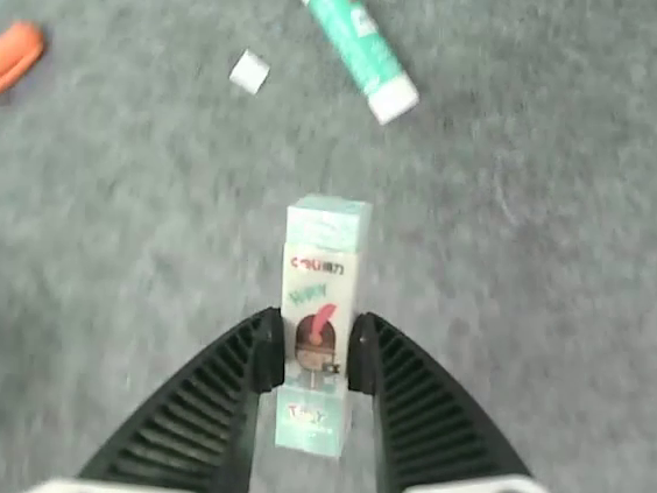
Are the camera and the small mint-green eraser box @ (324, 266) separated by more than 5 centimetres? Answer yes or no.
yes
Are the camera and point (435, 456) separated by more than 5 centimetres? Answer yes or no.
yes
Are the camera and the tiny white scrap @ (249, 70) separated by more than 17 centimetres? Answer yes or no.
yes
